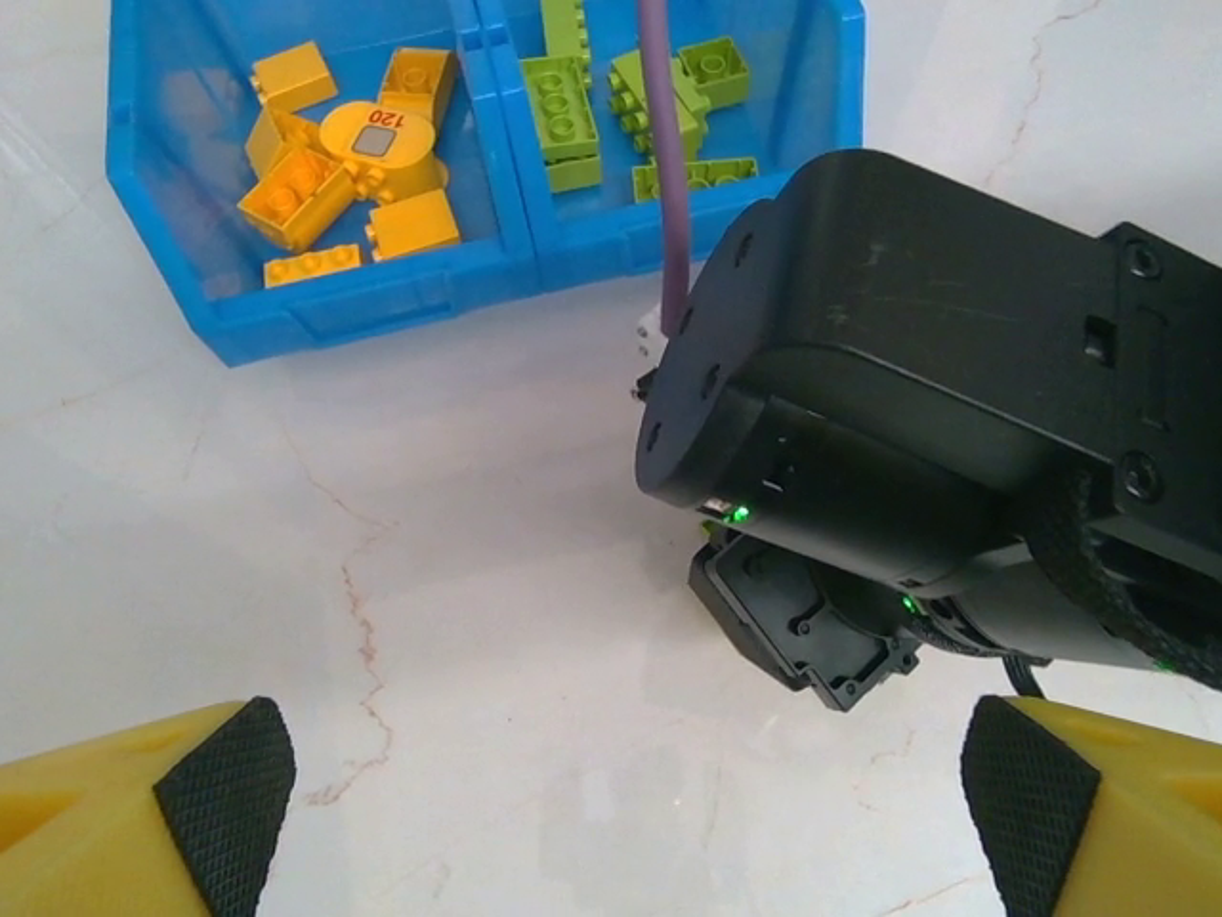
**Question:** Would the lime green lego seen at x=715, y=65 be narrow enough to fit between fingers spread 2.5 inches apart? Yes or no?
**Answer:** Yes

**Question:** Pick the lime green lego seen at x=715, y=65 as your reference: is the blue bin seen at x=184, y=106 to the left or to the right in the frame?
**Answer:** Left

